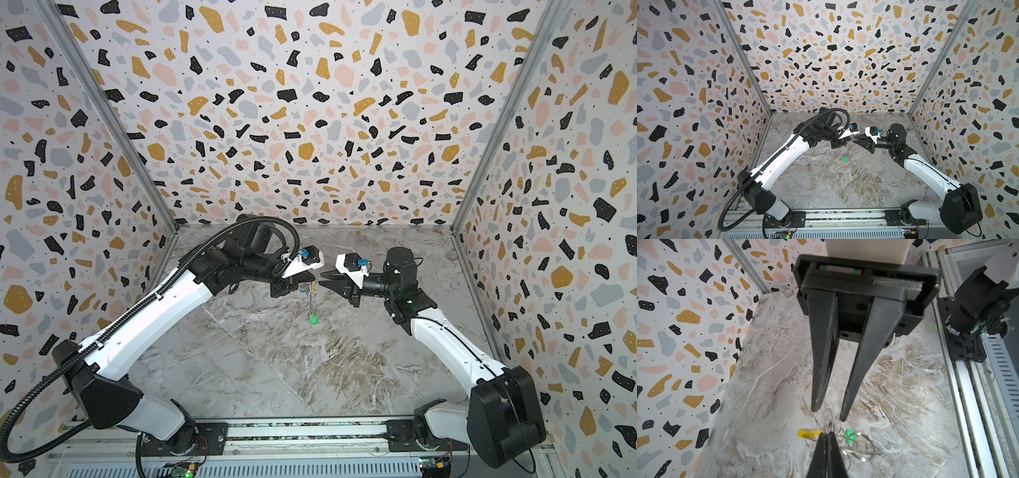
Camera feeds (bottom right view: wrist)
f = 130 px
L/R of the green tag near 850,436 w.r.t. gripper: right
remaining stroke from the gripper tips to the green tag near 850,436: 17.1 centimeters
